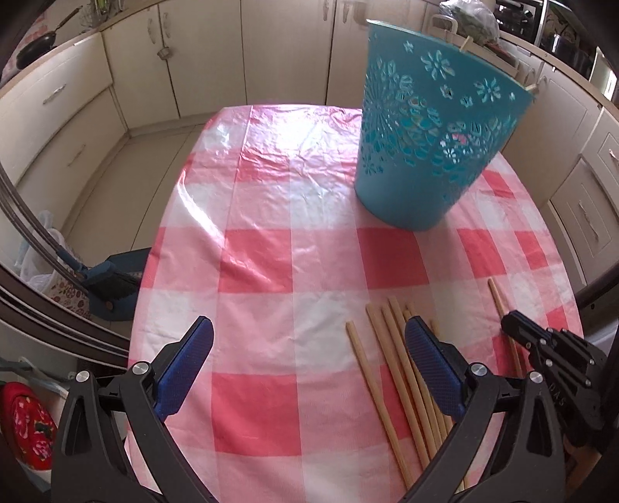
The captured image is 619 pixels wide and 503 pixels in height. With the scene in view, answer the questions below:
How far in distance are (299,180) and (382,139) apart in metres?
0.099

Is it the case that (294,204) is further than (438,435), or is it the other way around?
(294,204)

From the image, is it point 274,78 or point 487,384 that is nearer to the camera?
point 487,384

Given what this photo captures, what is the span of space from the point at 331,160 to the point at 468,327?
0.697 ft

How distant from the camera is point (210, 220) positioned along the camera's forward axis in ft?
0.634

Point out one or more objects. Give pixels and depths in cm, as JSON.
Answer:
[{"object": "basket", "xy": [430, 132], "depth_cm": 11.6}]

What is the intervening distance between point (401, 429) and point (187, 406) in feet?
0.467

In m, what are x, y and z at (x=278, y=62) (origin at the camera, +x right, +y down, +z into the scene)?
(-0.123, -0.802, 0.775)

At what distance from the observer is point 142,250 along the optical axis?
64.2 cm

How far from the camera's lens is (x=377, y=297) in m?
0.169

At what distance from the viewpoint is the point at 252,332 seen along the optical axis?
149 millimetres

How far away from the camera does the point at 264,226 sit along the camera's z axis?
195 mm

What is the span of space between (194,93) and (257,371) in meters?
1.213

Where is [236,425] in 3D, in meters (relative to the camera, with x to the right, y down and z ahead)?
(-0.044, 0.108, 0.114)

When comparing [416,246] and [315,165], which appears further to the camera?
[315,165]

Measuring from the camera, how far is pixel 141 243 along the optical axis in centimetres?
67.0

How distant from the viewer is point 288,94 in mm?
921

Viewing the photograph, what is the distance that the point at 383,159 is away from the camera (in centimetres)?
15.9
